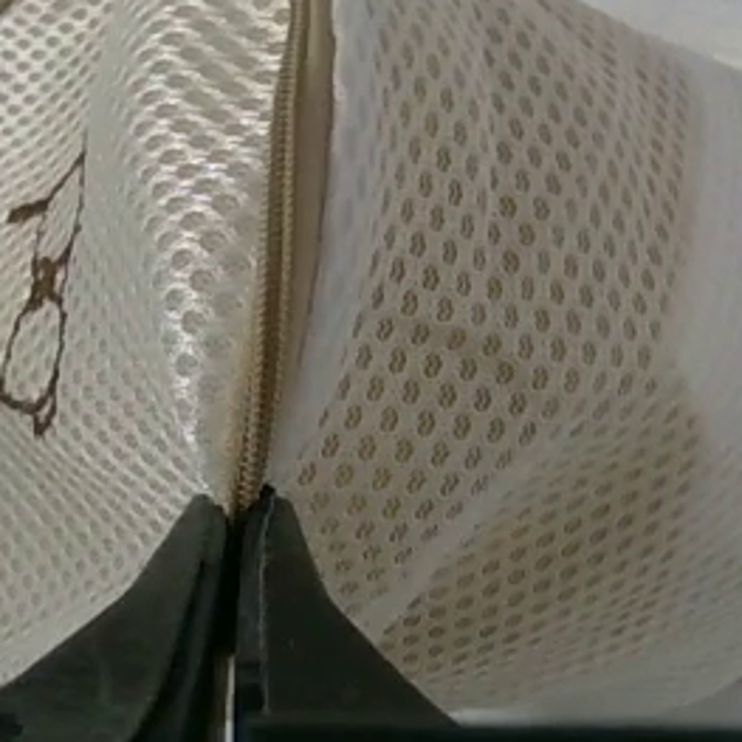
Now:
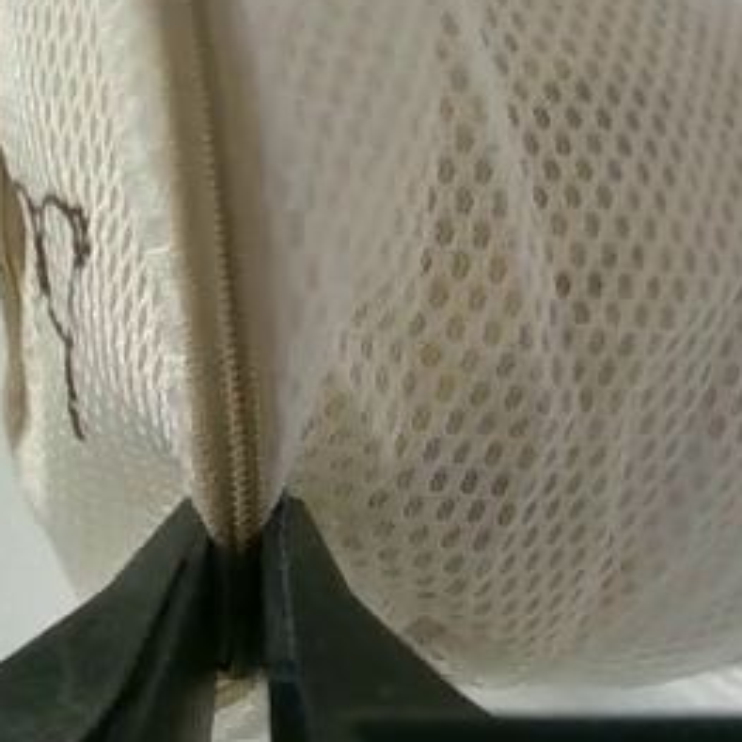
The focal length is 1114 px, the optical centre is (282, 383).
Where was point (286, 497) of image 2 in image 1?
moved
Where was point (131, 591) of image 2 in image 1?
on the gripper
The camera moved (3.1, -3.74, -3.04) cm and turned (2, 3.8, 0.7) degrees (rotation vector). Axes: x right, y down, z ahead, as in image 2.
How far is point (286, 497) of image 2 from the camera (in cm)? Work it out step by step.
Same point in image 1: it moved, so can't triangulate
Depth ≈ 13.2 cm
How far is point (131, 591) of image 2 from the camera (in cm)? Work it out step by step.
Same point in image 1: it moves with the camera, so can't triangulate
Depth ≈ 10.8 cm
